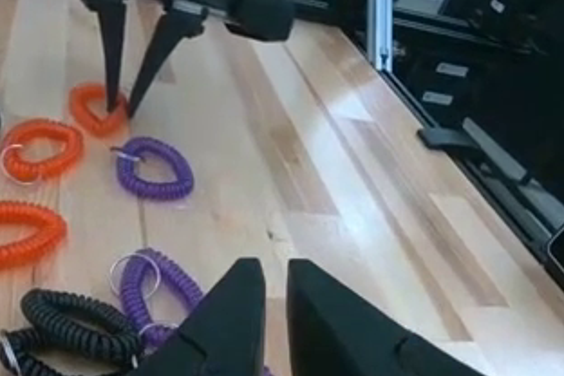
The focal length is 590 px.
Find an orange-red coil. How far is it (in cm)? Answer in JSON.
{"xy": [89, 93], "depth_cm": 41.7}
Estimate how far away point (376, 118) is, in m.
0.52
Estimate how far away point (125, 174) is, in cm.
34.3
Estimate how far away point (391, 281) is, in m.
0.34
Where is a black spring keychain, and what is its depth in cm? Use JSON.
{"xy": [109, 344], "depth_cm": 23.3}
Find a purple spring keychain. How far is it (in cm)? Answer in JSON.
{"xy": [141, 147], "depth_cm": 36.9}
